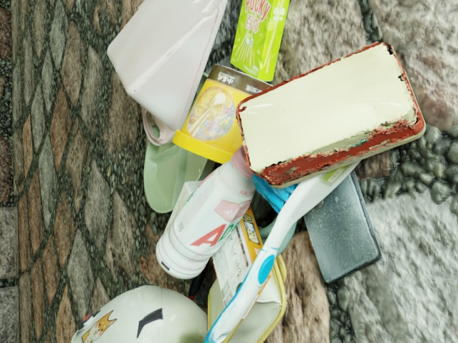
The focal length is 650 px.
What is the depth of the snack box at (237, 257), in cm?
80.0
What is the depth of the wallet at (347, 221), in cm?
72.5
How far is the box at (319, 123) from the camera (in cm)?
62.7
